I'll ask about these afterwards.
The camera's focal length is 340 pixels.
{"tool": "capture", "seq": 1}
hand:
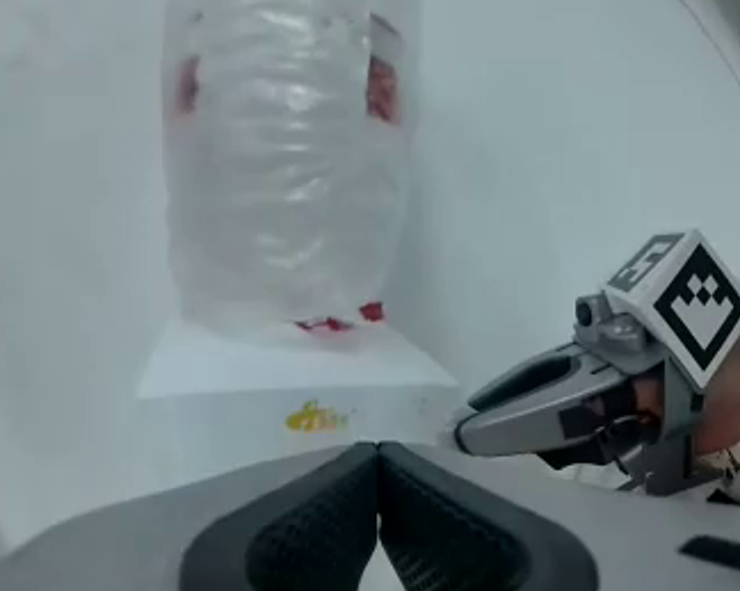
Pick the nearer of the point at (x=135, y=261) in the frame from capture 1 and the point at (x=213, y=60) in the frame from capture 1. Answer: The point at (x=213, y=60) in the frame from capture 1.
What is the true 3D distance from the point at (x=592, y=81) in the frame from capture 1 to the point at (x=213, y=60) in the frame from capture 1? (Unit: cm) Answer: Roughly 81 centimeters.
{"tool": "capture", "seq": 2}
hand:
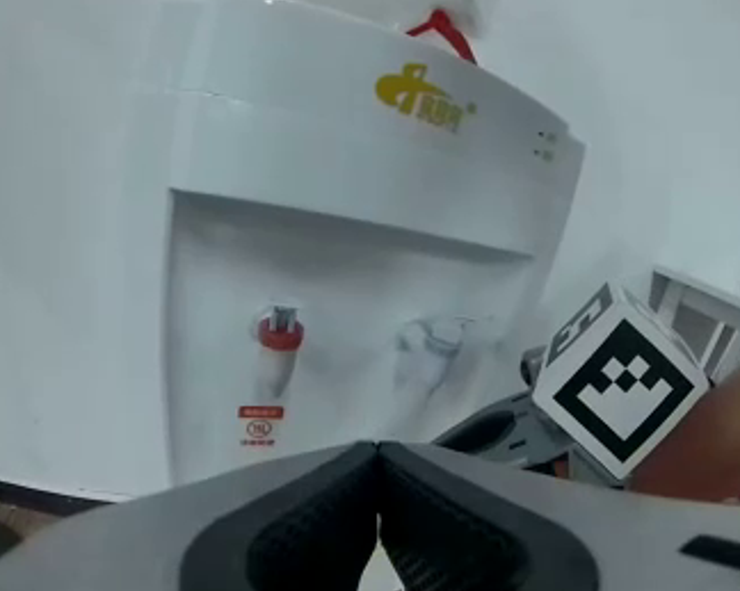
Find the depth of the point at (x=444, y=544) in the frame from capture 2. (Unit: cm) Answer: Roughly 8 centimeters.
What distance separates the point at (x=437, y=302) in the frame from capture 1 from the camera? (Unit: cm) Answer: Roughly 61 centimeters.
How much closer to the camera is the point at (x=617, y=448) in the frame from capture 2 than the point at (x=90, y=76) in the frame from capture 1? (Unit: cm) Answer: 23 centimeters.
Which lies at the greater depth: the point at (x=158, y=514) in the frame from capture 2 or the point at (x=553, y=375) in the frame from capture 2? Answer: The point at (x=553, y=375) in the frame from capture 2.
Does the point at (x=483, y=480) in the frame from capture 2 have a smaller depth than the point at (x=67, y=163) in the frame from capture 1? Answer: Yes.
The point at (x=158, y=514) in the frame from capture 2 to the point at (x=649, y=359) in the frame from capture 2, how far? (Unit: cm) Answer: Roughly 20 centimeters.
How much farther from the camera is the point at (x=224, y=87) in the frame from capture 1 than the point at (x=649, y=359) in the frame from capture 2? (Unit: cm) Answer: 12 centimeters.
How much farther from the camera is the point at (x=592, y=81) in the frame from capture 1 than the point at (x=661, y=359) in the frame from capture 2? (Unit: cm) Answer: 50 centimeters.
